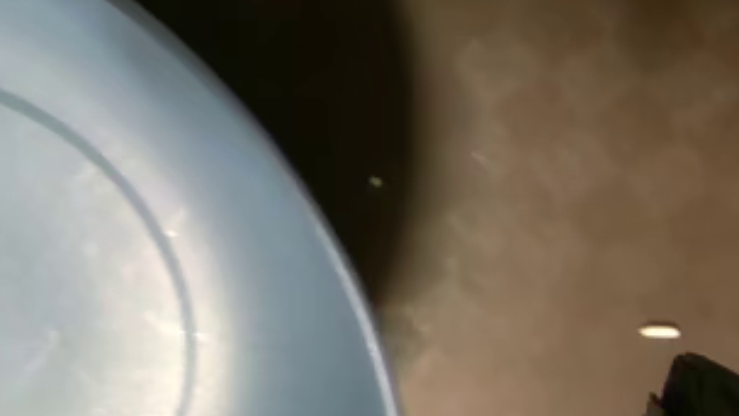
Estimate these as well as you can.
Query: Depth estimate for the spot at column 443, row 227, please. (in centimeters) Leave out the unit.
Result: 16.1
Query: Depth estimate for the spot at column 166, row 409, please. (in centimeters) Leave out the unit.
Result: 17.5
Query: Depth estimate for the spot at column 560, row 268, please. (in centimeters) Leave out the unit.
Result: 16.5
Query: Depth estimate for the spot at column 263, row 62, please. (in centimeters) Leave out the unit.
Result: 14.7
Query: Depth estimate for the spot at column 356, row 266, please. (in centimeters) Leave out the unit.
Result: 16.4
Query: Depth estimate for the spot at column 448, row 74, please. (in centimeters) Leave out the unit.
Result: 14.9
